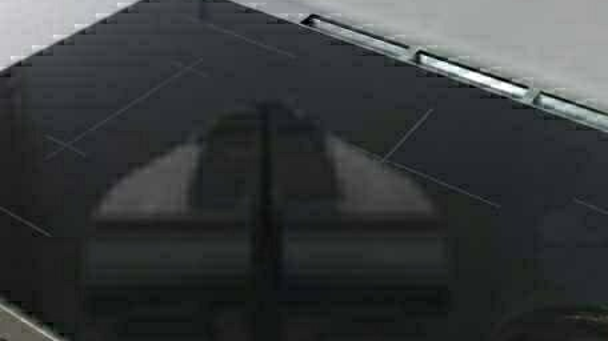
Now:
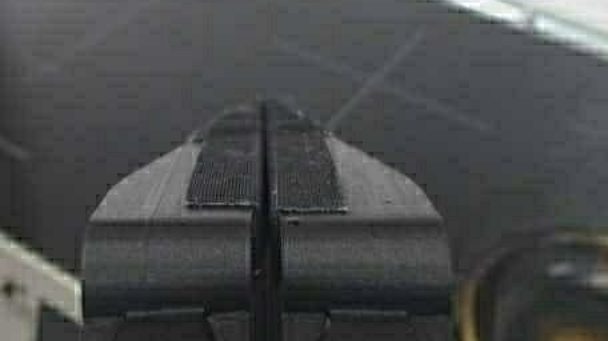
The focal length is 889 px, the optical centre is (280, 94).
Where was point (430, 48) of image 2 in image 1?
[439, 123]
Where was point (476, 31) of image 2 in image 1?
[485, 106]
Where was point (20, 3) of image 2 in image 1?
[41, 78]
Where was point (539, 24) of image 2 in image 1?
[546, 99]
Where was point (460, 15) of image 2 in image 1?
[471, 89]
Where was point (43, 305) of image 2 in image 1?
out of view
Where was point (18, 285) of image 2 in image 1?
out of view
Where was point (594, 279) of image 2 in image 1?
out of view
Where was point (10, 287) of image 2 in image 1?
out of view
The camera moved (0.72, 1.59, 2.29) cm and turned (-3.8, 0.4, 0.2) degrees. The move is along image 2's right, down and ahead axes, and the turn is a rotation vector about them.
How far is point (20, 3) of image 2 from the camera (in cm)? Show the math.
In image 1: (41, 78)
Lens distortion: small
With the camera's turn undone = (41, 78) rotated by (3.8, -0.4, -0.2) degrees = (33, 20)
Parallax in y = 20 - 3 = 17 px
Pixels from centre = 20 - 94 = -74 px
Depth = (focal length × move down - pixels from centre × move ahead) / parallax = (889 × 1.59 - (-74) × 2.29) / 17 = (1413.51 - (-169.46)) / 17 = 1582.97 / 17 = 93.1 cm
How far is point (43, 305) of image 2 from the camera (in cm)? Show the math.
In image 1: out of view, so can't triangulate
Depth by eye ≈ 64.5 cm
